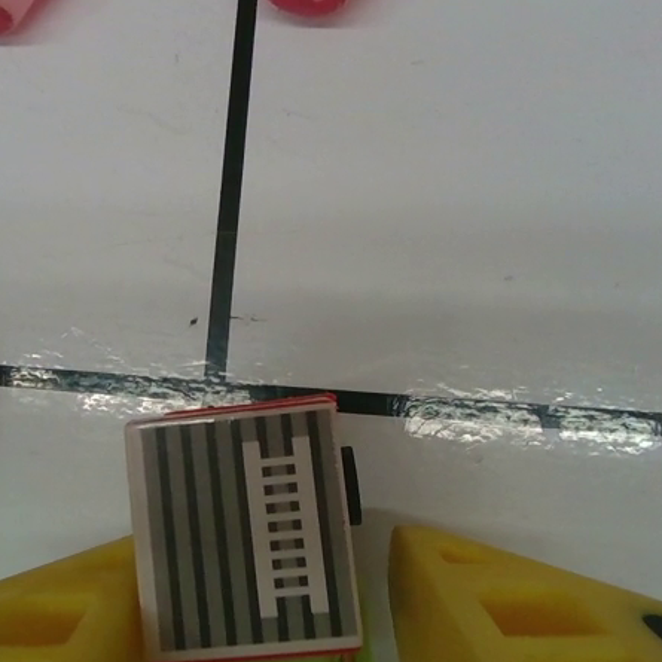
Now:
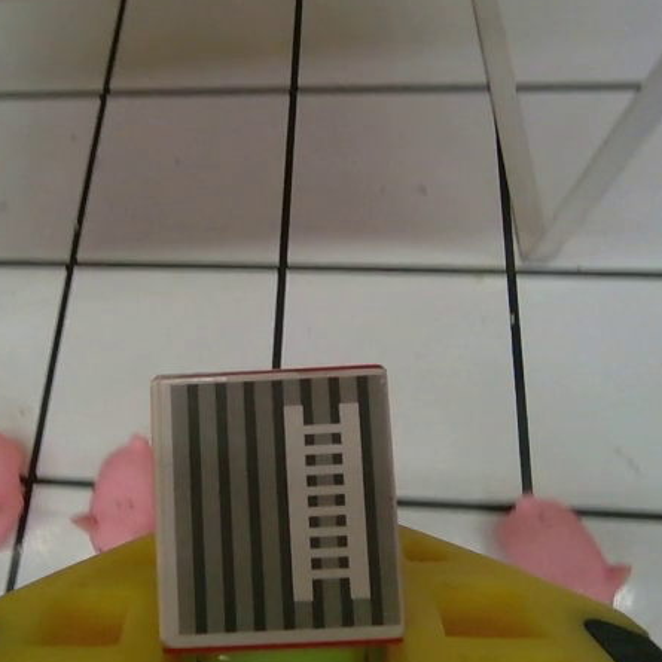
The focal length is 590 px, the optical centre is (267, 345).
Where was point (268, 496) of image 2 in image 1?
moved
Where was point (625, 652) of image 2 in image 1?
on the gripper
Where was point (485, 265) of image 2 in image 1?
out of view
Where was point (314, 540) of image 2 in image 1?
moved
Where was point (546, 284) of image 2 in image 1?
out of view
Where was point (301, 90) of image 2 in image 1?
out of view
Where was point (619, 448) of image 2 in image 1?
out of view
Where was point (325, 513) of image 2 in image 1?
moved
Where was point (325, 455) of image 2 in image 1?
moved
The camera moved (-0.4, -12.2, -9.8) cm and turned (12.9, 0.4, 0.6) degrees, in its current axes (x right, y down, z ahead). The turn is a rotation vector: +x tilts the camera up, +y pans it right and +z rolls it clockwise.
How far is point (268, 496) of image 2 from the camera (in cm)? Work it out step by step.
In image 1: it moved, so can't triangulate
Depth ≈ 6.1 cm
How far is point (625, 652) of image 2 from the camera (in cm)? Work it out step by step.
In image 1: it moves with the camera, so can't triangulate
Depth ≈ 5.6 cm
